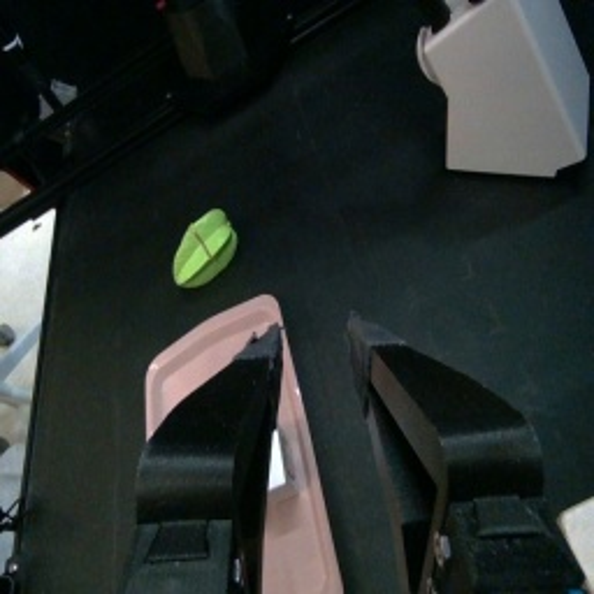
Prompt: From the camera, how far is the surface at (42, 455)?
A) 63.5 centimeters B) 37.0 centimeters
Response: B) 37.0 centimeters

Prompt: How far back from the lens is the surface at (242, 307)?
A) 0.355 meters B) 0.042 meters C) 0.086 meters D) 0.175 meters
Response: A) 0.355 meters

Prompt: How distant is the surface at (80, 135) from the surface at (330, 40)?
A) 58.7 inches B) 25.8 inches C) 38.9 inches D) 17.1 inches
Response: D) 17.1 inches

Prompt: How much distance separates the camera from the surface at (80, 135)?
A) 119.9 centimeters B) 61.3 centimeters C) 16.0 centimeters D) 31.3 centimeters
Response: B) 61.3 centimeters

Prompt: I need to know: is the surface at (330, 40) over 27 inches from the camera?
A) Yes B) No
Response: B) No

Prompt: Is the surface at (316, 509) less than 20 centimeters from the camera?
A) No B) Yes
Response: A) No

